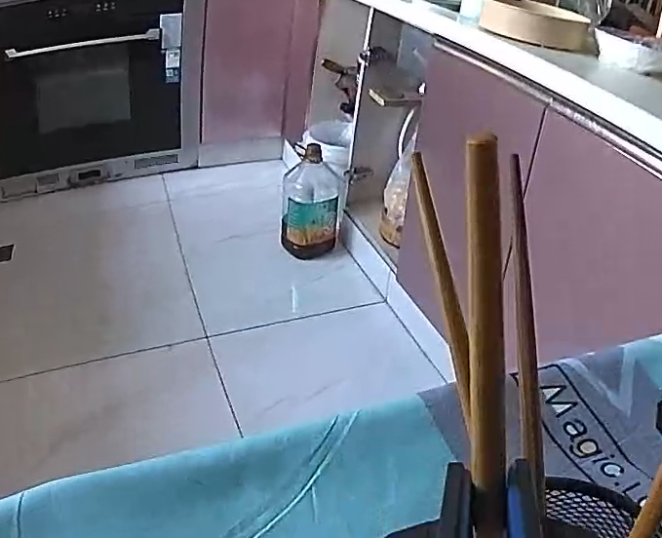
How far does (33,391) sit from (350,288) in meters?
0.891

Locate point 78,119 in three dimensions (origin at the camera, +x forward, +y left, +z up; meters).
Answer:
(1.990, 0.933, 0.539)

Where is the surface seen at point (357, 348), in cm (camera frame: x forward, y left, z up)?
(145.7, -6.3, -19.2)

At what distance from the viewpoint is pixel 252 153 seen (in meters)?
2.315

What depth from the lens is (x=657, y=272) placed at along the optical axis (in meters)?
0.687

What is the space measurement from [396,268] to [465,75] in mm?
588

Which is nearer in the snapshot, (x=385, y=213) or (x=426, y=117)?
(x=426, y=117)

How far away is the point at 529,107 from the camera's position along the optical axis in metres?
0.898

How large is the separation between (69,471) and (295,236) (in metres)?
0.916

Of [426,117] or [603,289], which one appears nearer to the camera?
[603,289]

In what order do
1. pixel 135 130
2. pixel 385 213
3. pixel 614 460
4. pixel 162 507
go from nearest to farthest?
pixel 162 507
pixel 614 460
pixel 385 213
pixel 135 130

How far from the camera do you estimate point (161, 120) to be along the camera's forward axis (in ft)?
6.934

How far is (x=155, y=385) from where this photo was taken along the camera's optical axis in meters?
1.327

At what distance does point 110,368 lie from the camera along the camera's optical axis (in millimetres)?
1360

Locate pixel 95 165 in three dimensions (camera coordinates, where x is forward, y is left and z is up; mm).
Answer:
(2108, 898, 392)

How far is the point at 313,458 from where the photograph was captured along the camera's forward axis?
0.305 metres

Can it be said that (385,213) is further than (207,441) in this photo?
Yes

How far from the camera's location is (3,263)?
1704mm

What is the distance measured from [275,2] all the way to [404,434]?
198.3cm

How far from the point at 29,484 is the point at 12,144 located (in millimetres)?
1332

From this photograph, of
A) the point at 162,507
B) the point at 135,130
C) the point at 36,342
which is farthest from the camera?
the point at 135,130

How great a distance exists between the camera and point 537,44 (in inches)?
37.26
